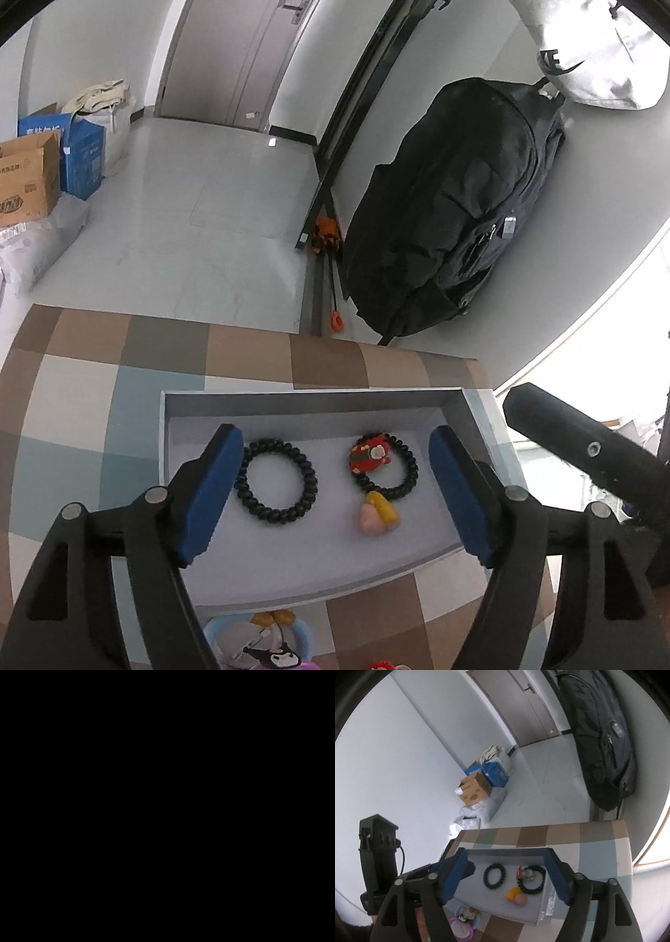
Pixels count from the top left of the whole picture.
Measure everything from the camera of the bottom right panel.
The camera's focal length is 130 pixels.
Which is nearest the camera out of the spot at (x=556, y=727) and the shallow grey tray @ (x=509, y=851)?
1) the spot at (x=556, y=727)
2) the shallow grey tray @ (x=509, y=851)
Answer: 2
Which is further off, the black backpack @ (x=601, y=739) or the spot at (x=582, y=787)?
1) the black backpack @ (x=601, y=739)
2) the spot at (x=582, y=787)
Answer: 2
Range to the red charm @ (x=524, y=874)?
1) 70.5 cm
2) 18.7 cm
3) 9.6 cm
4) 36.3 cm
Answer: 2
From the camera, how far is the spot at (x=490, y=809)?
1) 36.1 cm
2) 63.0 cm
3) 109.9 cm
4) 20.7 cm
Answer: 3
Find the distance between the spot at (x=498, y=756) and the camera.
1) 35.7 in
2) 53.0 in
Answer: 2
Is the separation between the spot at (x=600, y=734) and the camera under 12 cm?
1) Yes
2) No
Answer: 2
